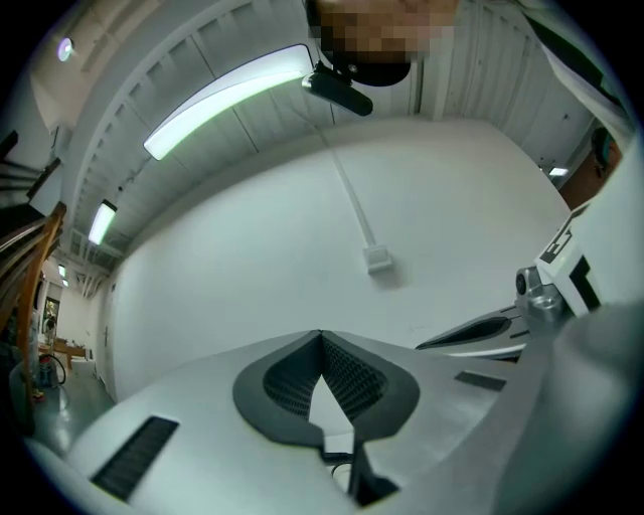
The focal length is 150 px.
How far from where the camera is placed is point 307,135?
111.9 centimetres

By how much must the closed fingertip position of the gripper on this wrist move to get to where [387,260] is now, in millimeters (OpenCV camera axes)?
(223, -43, 398)

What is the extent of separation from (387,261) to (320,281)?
0.861 feet

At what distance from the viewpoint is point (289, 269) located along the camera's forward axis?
639 millimetres

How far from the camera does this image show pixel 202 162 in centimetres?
114.8

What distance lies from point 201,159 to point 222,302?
146.3 cm

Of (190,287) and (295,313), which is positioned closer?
(295,313)

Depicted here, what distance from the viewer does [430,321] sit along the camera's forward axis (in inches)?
17.13

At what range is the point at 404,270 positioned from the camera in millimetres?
525

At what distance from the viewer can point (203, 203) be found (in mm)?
1086

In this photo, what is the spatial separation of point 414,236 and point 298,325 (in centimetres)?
57.7

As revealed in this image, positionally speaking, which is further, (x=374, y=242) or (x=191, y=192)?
(x=191, y=192)

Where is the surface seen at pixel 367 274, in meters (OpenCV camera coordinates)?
(0.171, 0.064, 0.552)

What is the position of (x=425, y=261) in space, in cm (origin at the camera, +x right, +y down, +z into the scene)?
(39.5, 1.5, 51.8)

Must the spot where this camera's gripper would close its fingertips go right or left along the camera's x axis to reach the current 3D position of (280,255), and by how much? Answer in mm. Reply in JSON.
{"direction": "left", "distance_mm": 199}

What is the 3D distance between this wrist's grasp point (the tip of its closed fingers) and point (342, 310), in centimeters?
44.2

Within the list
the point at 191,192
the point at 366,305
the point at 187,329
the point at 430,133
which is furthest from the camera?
the point at 191,192

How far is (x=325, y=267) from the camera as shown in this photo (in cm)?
60.4

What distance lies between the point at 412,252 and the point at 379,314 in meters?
0.268

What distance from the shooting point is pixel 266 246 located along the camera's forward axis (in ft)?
2.356

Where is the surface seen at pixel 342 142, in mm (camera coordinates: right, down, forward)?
(149, -839, 949)

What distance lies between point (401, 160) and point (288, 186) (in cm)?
70.4

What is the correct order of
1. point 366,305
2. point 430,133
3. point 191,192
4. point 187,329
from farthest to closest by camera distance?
point 191,192 > point 430,133 > point 187,329 > point 366,305

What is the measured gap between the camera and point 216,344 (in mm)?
578

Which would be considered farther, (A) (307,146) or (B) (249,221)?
(A) (307,146)

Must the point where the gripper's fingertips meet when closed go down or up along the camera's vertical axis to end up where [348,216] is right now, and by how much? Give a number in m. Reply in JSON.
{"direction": "up", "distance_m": 0.237}

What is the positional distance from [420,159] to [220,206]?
138.5 cm
